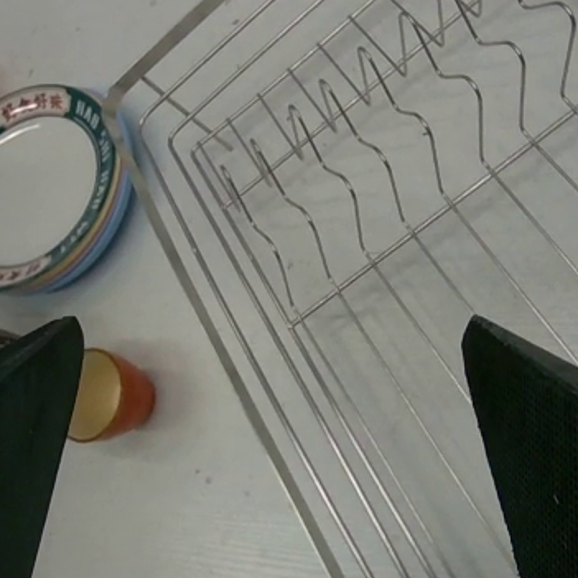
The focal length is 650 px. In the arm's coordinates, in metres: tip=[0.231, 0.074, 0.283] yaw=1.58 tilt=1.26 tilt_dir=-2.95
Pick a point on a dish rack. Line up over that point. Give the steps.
Dish rack: at (392, 142)
Spot straight below the gripper: (495, 401)
Error right in the picture ~ -0.050 m
Error up in the picture ~ 0.176 m
Picture right, in the arm's axes = (cos(yaw), sin(yaw)) = (cos(1.58), sin(1.58)) = (-0.009, 1.000)
Picture up, in the arm's axes = (-sin(yaw), cos(yaw)) = (-1.000, -0.009)
Move = error right * picture right + error up * picture up = -0.050 * (-0.009, 1.000) + 0.176 * (-1.000, -0.009) = (-0.176, -0.052) m
Target = tip + move = (0.231, 0.074) + (-0.176, -0.052) = (0.055, 0.022) m
Length of the move = sqrt((-0.176)**2 + (-0.052)**2) = 0.184 m
Already lined up (within 0.02 m)? 0.184 >= 0.02, so no
